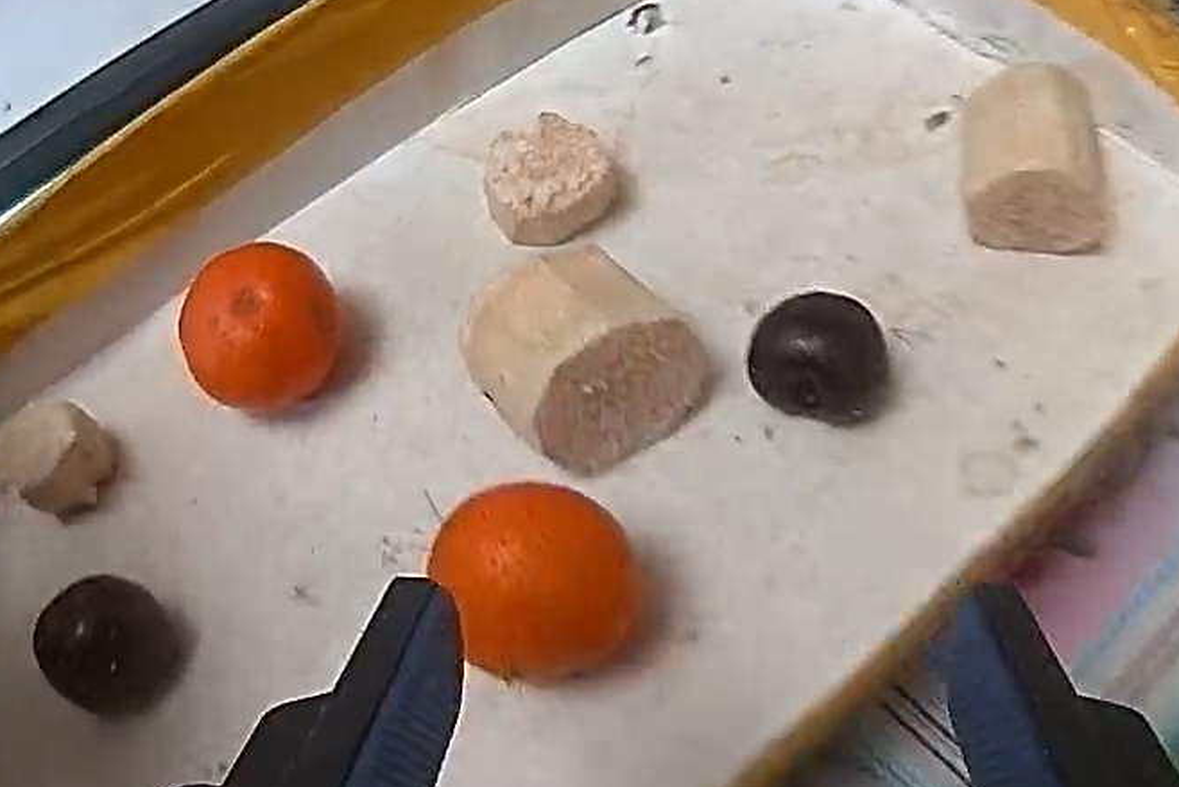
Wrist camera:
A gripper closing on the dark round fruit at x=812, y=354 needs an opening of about 1.0 inches.
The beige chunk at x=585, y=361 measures 1.4 inches across.
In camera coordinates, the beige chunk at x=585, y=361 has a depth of 7.6 inches.
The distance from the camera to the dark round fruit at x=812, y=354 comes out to 7.9 inches.
